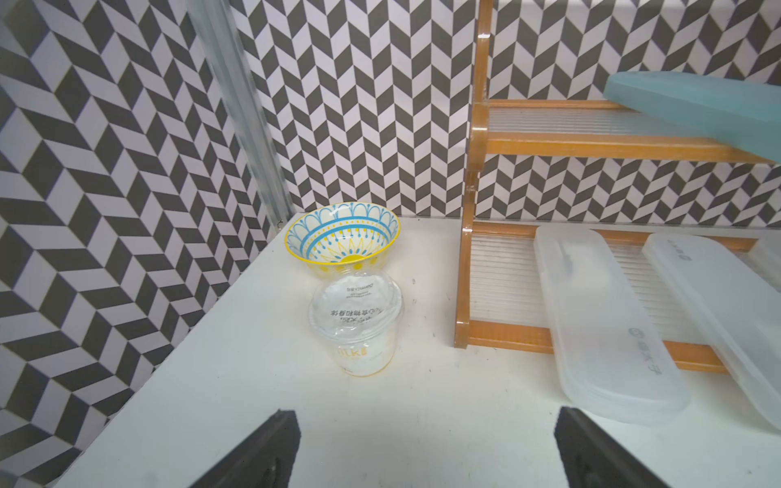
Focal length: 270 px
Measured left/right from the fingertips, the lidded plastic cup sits 3.9 centimeters left.
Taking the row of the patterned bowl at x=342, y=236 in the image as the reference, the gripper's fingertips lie below it.
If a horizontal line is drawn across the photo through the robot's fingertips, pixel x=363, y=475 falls below it.
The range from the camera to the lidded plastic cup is 19.6 centimeters.
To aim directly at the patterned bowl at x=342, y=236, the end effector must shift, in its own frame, down.
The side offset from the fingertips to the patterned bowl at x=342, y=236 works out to 9.3 centimeters left.
